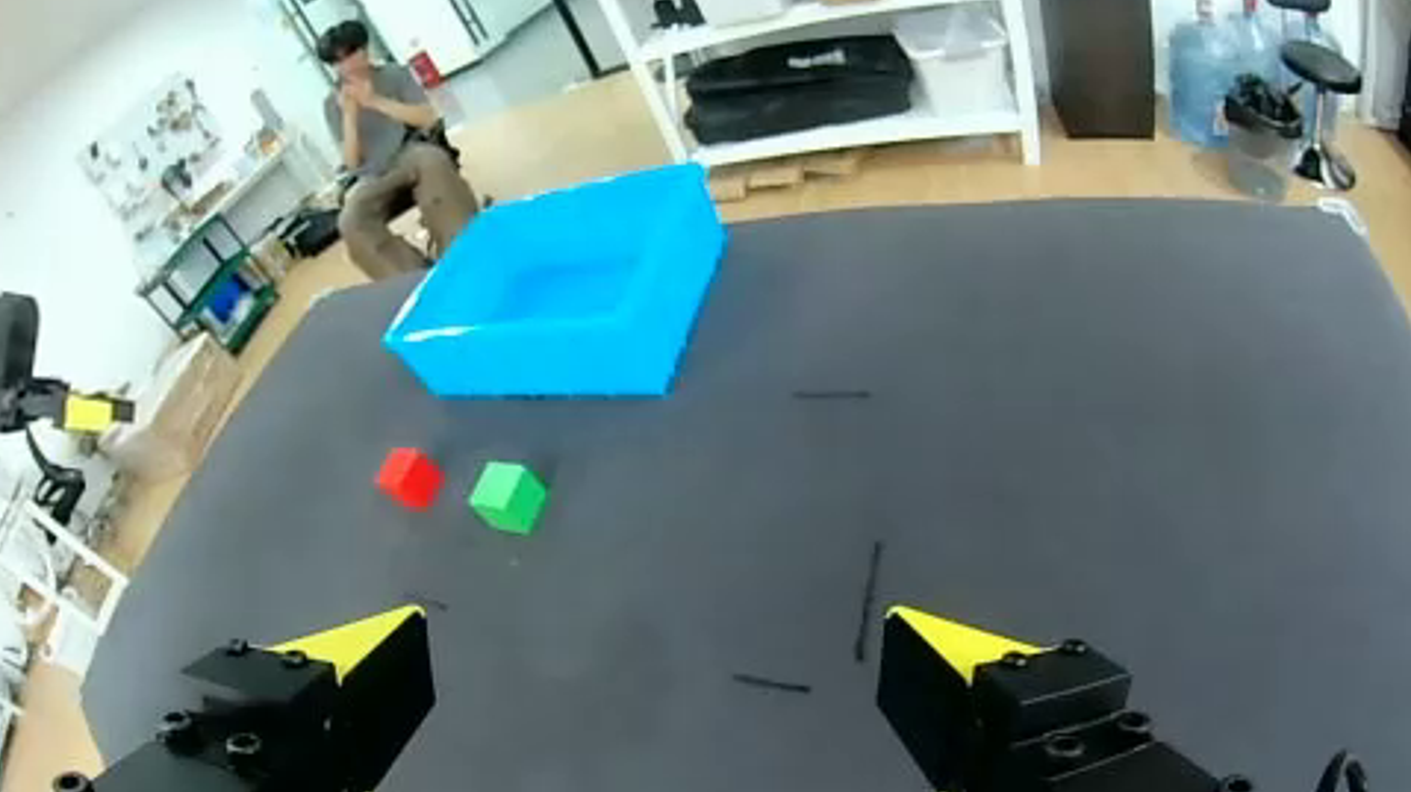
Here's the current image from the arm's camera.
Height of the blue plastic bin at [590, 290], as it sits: 7 centimetres
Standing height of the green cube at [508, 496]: 3 centimetres
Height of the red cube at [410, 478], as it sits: 3 centimetres
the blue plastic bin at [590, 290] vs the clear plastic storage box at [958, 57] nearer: the blue plastic bin
